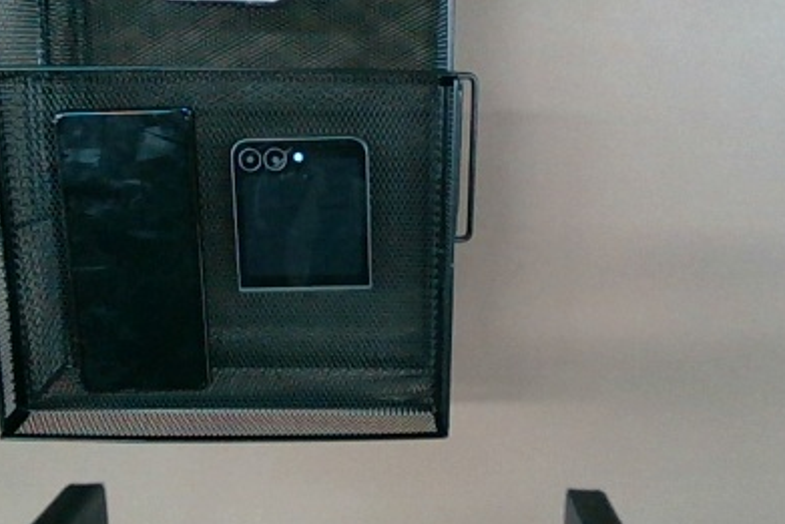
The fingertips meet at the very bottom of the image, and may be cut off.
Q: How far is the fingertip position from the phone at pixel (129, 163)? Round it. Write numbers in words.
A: twenty-nine centimetres
